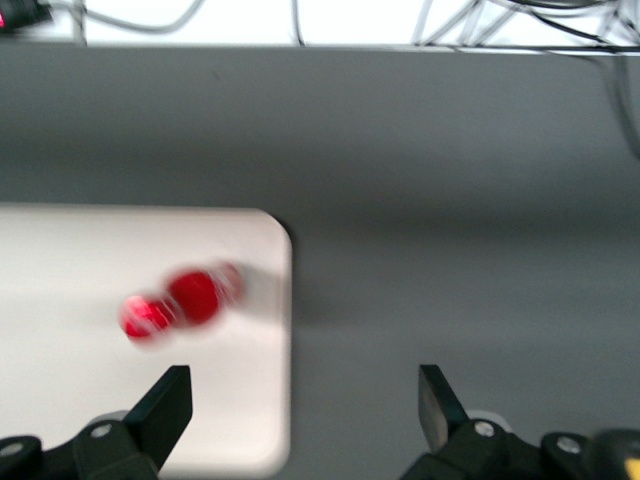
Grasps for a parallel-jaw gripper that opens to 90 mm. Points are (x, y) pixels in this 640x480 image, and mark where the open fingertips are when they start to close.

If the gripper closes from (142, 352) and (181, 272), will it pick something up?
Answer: No

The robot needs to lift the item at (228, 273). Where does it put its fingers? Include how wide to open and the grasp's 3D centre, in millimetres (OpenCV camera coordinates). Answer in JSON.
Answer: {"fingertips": [[137, 275], [186, 349]], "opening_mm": 72, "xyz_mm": [-131, 58, 310]}

